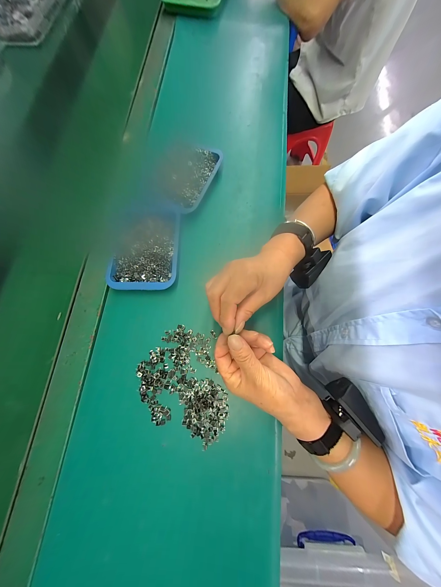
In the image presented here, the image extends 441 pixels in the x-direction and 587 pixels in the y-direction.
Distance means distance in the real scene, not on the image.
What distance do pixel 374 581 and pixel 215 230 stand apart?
952 millimetres

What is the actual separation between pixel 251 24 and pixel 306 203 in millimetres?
647

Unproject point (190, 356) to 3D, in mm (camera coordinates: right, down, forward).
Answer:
(-46, 99, 289)

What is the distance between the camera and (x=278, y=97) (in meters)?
0.424

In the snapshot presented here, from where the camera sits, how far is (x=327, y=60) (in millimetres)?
674

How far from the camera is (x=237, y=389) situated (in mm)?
217

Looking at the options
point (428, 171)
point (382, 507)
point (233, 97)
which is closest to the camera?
point (428, 171)

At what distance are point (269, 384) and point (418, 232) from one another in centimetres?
20.4

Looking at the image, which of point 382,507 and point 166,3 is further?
point 166,3

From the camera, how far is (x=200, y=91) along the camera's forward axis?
62.1 centimetres

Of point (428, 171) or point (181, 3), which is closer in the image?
point (428, 171)

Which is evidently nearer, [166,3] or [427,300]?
[427,300]

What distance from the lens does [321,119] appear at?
773mm

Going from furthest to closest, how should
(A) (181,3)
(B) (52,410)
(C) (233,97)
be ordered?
(A) (181,3), (C) (233,97), (B) (52,410)

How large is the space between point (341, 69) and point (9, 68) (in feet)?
3.423

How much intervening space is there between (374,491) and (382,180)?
0.347 metres

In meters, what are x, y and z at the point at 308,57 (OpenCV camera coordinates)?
(0.329, -0.884, 0.691)

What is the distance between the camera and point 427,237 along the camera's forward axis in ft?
0.533

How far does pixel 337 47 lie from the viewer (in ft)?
2.108

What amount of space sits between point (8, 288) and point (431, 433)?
604 millimetres

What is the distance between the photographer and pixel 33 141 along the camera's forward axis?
18.38 inches

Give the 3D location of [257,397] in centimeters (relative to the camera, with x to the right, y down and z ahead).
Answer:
(4.1, 11.6, 20.7)

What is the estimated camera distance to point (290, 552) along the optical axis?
499mm
